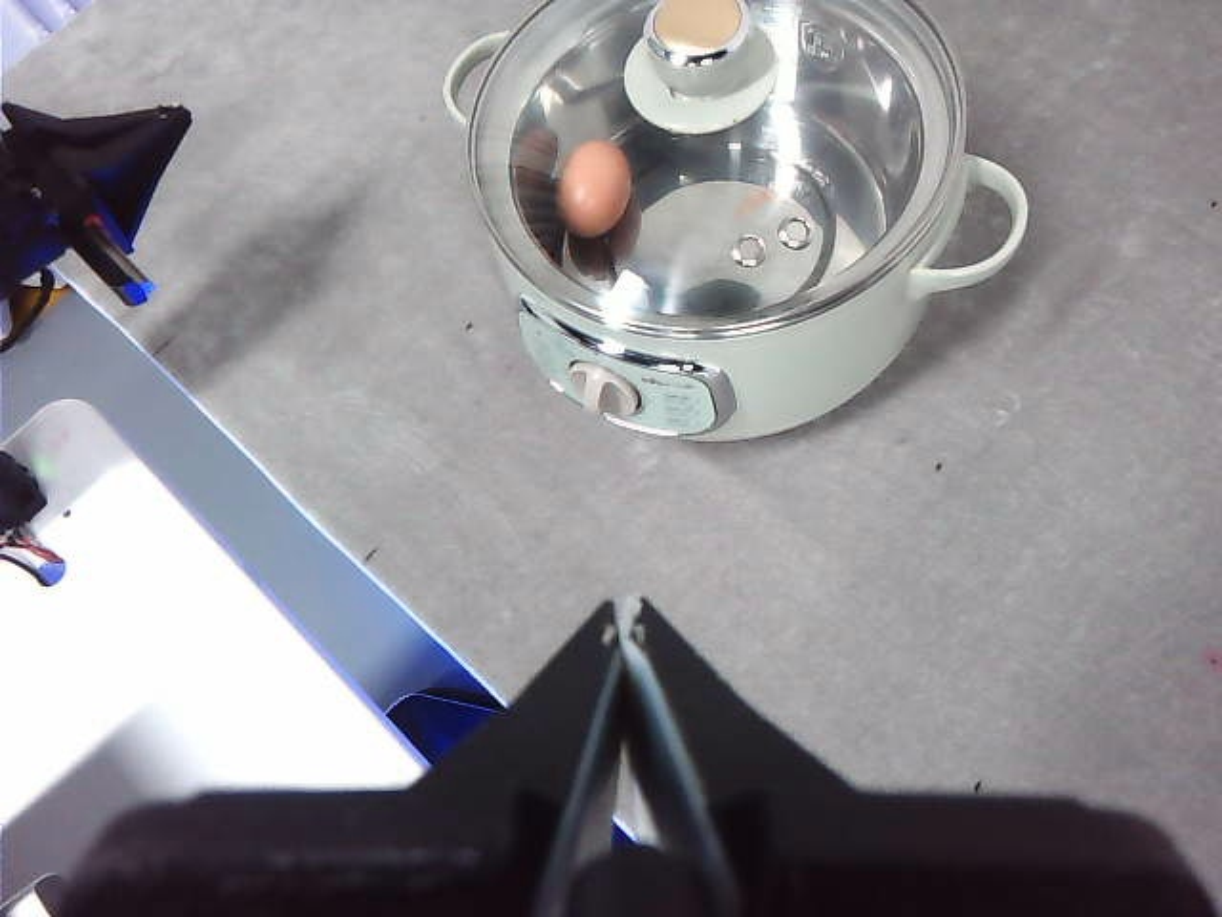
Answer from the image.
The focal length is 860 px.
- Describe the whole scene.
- A pale green electric pot with a glass lid and a front dial sits on a grey surface, with a brown egg visible inside it. A black gripper with its jaws together reaches in from the bottom edge. On the left are another black gripper-like device and a shiny surface with its reflection.
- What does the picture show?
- A black gripper points toward a pale green electric pot with a clear lid and a brown egg inside, on a grey surface.
- Depth check: which is nearer the camera, the pot located at x=764, y=373 or the egg located at x=596, y=186?
- The pot
- The egg located at x=596, y=186 — how wide is it in reality in centimeters?
- 4.1 centimetres
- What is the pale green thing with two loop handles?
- An electric cooking pot
